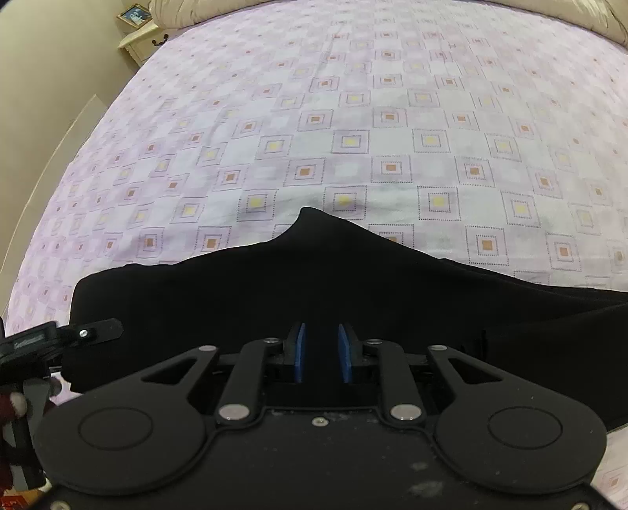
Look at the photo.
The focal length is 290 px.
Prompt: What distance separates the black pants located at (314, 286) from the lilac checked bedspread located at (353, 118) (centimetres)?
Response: 19.5

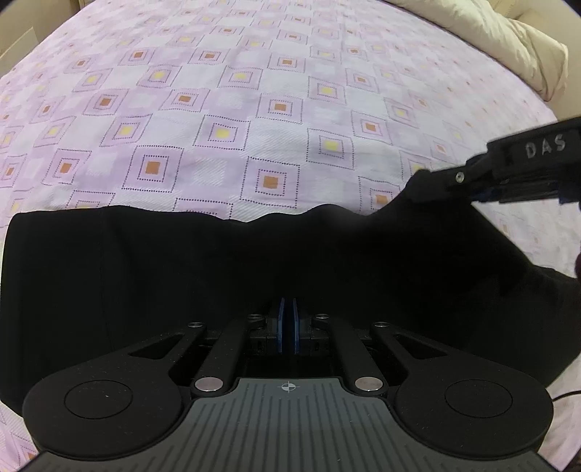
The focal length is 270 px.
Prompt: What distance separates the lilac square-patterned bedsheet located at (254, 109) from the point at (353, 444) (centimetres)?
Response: 22.3

